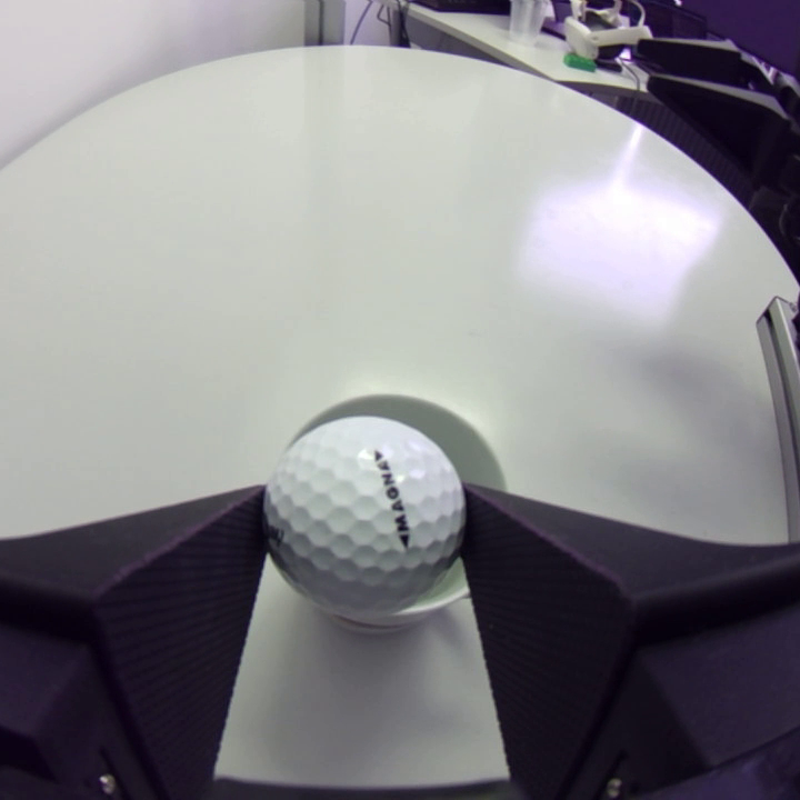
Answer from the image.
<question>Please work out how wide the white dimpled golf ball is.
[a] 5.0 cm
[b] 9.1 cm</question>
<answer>a</answer>
